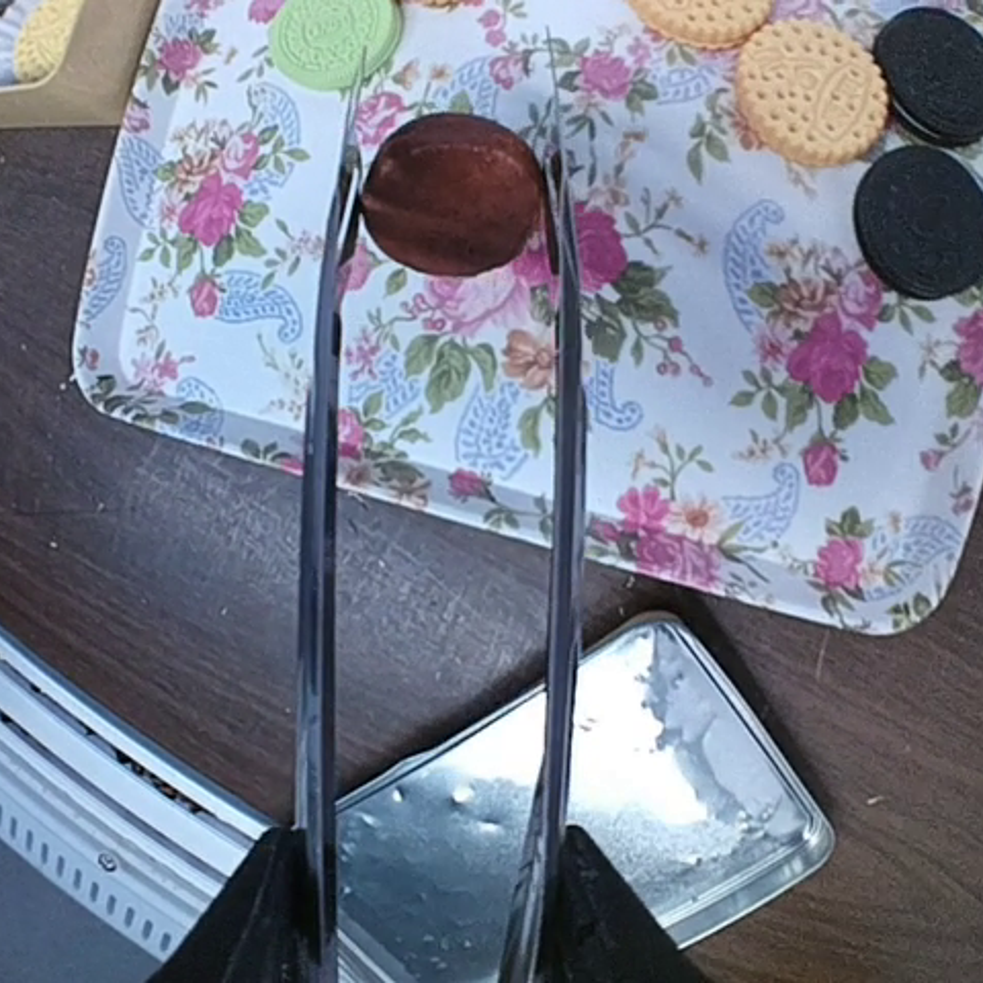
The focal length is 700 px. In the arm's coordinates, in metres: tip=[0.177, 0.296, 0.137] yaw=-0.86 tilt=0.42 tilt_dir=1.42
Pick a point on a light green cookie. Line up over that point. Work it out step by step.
Light green cookie: pixel (330, 33)
Spot straight below the gripper: (536, 622)
Error right in the picture ≈ -0.058 m
Error up in the picture ≈ 0.191 m
Picture right, in the arm's axes = (cos(yaw), sin(yaw)) = (cos(-0.86), sin(-0.86)) = (0.652, -0.758)
Picture up, in the arm's axes = (-sin(yaw), cos(yaw)) = (0.758, 0.652)
Move = error right * picture right + error up * picture up = -0.058 * (0.652, -0.758) + 0.191 * (0.758, 0.652) = (0.107, 0.168) m
Goal = tip + move = (0.177, 0.296) + (0.107, 0.168) = (0.284, 0.464) m
Distance to move = sqrt(0.107^2 + 0.168^2) = 0.199 m
Already lined up (within 0.02 m)? 0.199 >= 0.02, so no
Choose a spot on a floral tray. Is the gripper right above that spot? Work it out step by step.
Floral tray: pixel (711, 433)
Spot straight below the gripper: (536, 622)
Error right in the picture ≈ 0.052 m
Error up in the picture ≈ 0.058 m
Picture right, in the arm's axes = (cos(yaw), sin(yaw)) = (cos(-0.86), sin(-0.86)) = (0.652, -0.758)
Picture up, in the arm's axes = (-sin(yaw), cos(yaw)) = (0.758, 0.652)
Move = error right * picture right + error up * picture up = 0.052 * (0.652, -0.758) + 0.058 * (0.758, 0.652) = (0.078, -0.002) m
Goal = tip + move = (0.177, 0.296) + (0.078, -0.002) = (0.255, 0.294) m
Distance to move = sqrt(0.078^2 + (-0.002)^2) = 0.078 m
Lined up (within 0.02 m)? 0.078 >= 0.02, so no
